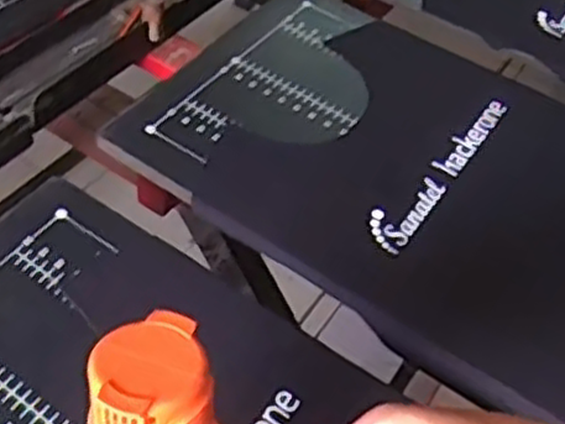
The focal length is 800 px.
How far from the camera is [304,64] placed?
1.004 m

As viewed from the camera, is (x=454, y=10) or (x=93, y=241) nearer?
(x=93, y=241)

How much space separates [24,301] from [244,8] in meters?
2.050

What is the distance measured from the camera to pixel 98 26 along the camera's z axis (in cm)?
96.1

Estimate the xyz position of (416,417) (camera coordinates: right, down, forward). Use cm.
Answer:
(6.2, 9.7, 39.7)

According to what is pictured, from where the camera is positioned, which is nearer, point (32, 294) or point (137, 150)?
point (32, 294)

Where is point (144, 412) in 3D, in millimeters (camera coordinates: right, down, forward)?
(-67, 96, 386)

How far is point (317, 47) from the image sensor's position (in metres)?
1.016

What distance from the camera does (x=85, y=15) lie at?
97.3 centimetres

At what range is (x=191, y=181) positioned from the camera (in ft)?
2.657

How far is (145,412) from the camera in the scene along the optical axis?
1.268ft

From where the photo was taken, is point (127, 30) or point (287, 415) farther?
point (127, 30)

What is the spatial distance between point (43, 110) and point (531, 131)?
0.555 m

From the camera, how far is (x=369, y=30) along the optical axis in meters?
1.049

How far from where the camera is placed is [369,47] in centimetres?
102.7

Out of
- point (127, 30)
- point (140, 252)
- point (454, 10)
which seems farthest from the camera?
point (454, 10)

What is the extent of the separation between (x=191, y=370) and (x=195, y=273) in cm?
32.7

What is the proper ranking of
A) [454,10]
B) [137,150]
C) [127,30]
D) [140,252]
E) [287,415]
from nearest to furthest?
[287,415] < [140,252] < [137,150] < [127,30] < [454,10]

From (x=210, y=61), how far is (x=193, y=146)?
16.1 cm

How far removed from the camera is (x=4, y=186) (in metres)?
1.884

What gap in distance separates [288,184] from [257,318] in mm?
192

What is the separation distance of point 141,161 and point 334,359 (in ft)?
0.960

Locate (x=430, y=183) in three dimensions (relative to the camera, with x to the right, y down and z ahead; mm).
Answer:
(153, -30, 857)
